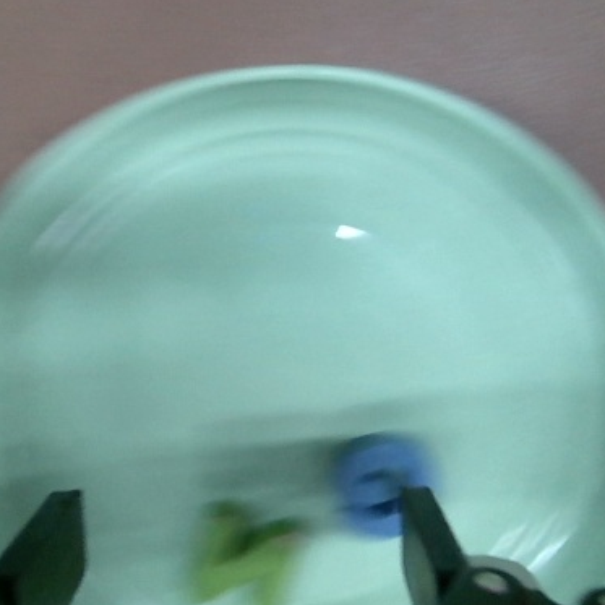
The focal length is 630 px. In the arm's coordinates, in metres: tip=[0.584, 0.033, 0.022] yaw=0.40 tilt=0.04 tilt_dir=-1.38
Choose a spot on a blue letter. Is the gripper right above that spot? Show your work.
Blue letter: at (375, 479)
Spot straight below the gripper: (247, 462)
Error right in the image ≈ 0.038 m
Error up in the image ≈ -0.005 m
Image right, in the arm's axes = (cos(yaw), sin(yaw)) = (cos(0.40), sin(0.40)) = (0.921, 0.389)
Image up, in the arm's axes = (-sin(yaw), cos(yaw)) = (-0.389, 0.921)
Move = error right · image right + error up · image up = 0.038 · (0.921, 0.389) + (-0.005) · (-0.389, 0.921) = (0.037, 0.010) m
New position = tip + move = (0.584, 0.033) + (0.037, 0.010) = (0.621, 0.043) m
Distance to move = √(0.037² + 0.010²) = 0.038 m
Lined up (within 0.02 m)? 0.038 ≥ 0.02, so no
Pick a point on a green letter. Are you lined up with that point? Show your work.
Green letter: at (247, 552)
Spot straight below the gripper: (247, 462)
Error right in the image ≈ -0.001 m
Error up in the image ≈ -0.028 m
Image right, in the arm's axes = (cos(yaw), sin(yaw)) = (cos(0.40), sin(0.40)) = (0.921, 0.389)
Image up, in the arm's axes = (-sin(yaw), cos(yaw)) = (-0.389, 0.921)
Move = error right · image right + error up · image up = -0.001 · (0.921, 0.389) + (-0.028) · (-0.389, 0.921) = (0.010, -0.026) m
New position = tip + move = (0.584, 0.033) + (0.010, -0.026) = (0.594, 0.007) m
Distance to move = √(0.010² + (-0.026)²) = 0.028 m
Lined up (within 0.02 m)? 0.028 ≥ 0.02, so no
